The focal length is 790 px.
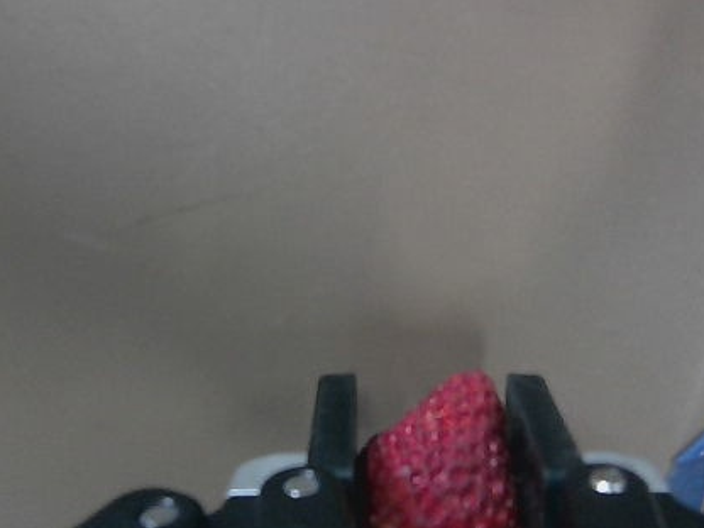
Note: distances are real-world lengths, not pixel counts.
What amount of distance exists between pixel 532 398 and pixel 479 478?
1.8cm

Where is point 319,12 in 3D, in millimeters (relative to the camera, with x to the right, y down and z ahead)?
(-6, -43, 136)

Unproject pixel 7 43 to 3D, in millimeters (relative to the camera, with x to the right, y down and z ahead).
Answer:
(-60, -39, 139)

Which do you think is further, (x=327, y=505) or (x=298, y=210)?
(x=298, y=210)

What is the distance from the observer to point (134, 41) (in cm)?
13.8

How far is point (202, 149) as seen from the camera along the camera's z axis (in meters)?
0.145

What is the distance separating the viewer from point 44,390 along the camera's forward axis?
162 mm

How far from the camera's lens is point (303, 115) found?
14.2cm

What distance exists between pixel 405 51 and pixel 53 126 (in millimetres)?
65

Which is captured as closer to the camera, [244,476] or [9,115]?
[244,476]

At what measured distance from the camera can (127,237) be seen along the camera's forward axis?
151mm

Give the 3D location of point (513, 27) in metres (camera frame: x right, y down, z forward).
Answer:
(0.028, -0.041, 0.136)

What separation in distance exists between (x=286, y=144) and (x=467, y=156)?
0.109 feet

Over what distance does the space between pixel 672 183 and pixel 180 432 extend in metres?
0.109

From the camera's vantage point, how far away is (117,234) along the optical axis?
0.150 meters

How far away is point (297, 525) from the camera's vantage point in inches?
4.08

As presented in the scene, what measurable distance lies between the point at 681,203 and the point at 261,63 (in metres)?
0.082

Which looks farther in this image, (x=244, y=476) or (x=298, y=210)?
(x=298, y=210)

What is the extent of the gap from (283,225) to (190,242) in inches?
0.71

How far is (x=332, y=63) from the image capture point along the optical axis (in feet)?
0.455

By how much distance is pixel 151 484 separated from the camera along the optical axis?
0.556 ft
